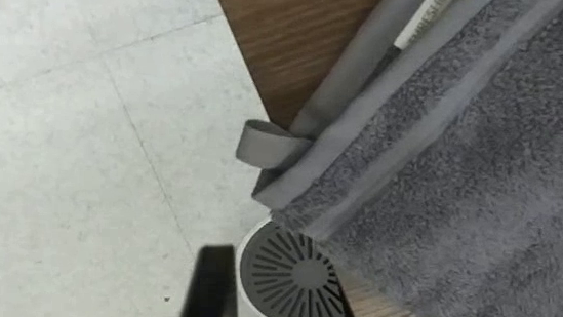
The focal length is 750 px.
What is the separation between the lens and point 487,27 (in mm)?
313

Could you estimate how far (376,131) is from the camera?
0.345 meters

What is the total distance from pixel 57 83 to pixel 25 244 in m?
0.307

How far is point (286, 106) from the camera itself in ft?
1.168

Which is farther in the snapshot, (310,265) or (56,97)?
(310,265)

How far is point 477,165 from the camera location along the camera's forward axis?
34.8 centimetres

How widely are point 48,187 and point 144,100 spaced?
230 mm

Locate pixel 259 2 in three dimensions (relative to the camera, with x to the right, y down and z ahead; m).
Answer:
(-0.009, -0.068, 0.334)

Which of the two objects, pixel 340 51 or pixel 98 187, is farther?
pixel 98 187

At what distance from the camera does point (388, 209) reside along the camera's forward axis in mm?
363

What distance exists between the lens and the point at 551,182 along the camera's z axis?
1.134 ft

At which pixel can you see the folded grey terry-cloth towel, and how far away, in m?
[561, 127], 0.331 m

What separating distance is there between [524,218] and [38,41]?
0.934 m

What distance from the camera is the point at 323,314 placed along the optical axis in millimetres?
1333

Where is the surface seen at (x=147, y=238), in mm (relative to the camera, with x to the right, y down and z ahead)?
(-226, 136, 1279)

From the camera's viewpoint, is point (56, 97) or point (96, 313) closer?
point (56, 97)

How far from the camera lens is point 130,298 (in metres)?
1.334

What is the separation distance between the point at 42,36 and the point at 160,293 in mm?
482
